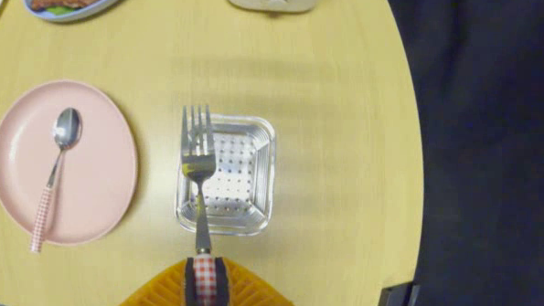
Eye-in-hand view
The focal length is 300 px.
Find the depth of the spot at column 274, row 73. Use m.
0.333
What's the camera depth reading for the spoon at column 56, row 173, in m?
0.266
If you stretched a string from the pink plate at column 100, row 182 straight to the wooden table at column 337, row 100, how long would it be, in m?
0.291
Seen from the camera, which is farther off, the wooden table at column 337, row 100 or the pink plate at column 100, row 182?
wooden table
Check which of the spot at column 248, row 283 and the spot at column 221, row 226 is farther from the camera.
spot at column 221, row 226
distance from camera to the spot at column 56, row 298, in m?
0.252
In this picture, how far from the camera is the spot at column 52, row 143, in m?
0.268
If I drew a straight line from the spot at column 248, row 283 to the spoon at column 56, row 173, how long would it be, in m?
0.279
